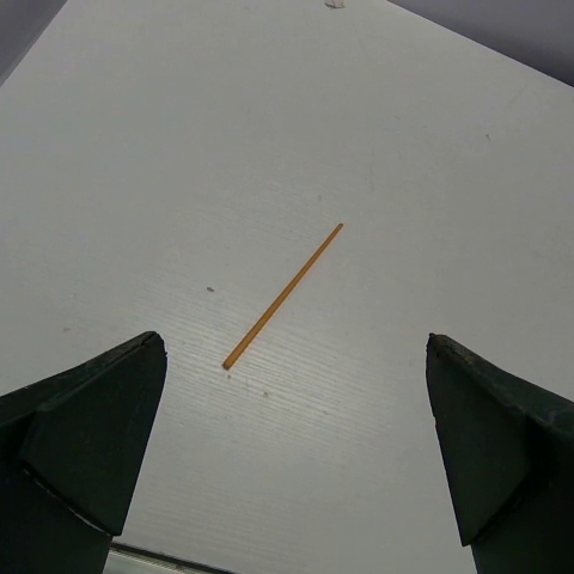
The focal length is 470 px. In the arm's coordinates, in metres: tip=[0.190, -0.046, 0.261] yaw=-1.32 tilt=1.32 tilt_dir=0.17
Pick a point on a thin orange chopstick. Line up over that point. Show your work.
Thin orange chopstick: pixel (262, 322)
Spot straight below the gripper: (211, 438)
Gap right in the image: about 0.036 m
Gap up in the image: about 0.100 m
Image right, in the arm's axes = (cos(yaw), sin(yaw)) = (cos(-1.32), sin(-1.32)) = (0.248, -0.969)
Image up, in the arm's axes = (-sin(yaw), cos(yaw)) = (0.969, 0.248)
Move = gap right * image right + gap up * image up = 0.036 * (0.248, -0.969) + 0.100 * (0.969, 0.248) = (0.106, -0.010) m
Goal = tip + move = (0.190, -0.046) + (0.106, -0.010) = (0.296, -0.056) m
Distance to move = sqrt(0.106^2 + (-0.010)^2) = 0.106 m
Lined up to begin with (within 0.02 m)? 0.106 >= 0.02, so no
